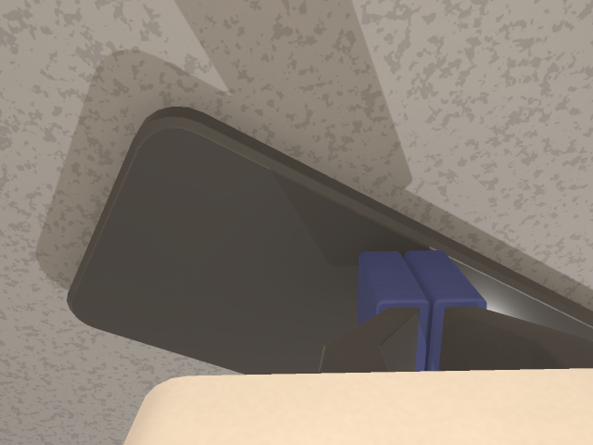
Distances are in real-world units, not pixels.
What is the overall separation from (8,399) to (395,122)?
17.3cm

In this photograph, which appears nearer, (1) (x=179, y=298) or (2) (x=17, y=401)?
(1) (x=179, y=298)

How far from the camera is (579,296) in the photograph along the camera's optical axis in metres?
0.143

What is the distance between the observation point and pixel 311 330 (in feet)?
0.450

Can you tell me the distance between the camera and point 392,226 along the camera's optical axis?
113 millimetres

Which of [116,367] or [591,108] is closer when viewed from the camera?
[591,108]

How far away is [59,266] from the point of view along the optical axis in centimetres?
12.9

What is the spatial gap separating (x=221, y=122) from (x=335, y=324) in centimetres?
7.0

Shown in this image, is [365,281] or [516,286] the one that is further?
[516,286]

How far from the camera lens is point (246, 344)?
141 mm

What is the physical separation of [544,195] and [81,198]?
0.119 meters

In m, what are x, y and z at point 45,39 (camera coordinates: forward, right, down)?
(0.090, -0.050, -0.036)

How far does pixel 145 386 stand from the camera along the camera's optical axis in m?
0.169

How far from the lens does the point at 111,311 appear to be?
0.426ft

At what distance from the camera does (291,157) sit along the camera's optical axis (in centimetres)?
10.9

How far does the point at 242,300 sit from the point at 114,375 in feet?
0.231

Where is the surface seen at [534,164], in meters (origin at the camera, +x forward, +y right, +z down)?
(0.112, 0.059, -0.014)
